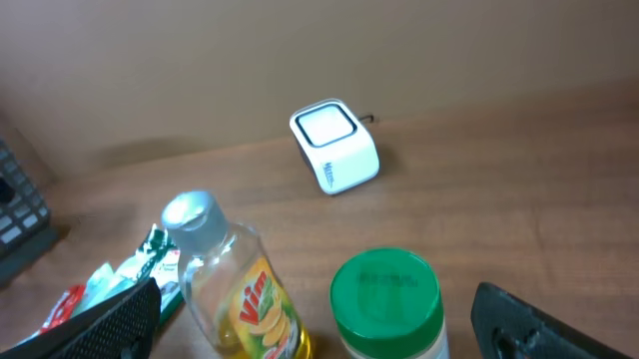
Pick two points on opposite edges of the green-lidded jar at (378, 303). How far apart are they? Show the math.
True size ≈ 6.3 cm
Edge pixels: (330, 303), (441, 303)
Size in the image = 441 - 330 = 111 px
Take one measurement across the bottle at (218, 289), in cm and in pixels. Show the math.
True size ≈ 5.4 cm
Edge pixels: (187, 305), (269, 264)
Size in the image = √((269 - 187)² + (305 - 264)²) = 92 px
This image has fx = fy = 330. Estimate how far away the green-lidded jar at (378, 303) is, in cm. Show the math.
Distance from the camera = focal length × true size / size in the image = 330 × 6.3 / 111 = 18.7 cm
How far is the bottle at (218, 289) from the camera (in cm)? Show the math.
Distance from the camera = focal length × true size / size in the image = 330 × 5.4 / 92 = 19.4 cm
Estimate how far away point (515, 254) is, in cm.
28.5
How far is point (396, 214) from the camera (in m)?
0.376
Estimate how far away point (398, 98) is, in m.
0.585
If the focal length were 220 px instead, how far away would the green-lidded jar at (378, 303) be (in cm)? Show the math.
Distance from the camera = focal length × true size / size in the image = 220 × 6.3 / 111 = 12.5 cm
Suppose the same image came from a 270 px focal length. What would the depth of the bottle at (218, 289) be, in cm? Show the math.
Distance from the camera = focal length × true size / size in the image = 270 × 5.4 / 92 = 15.8 cm
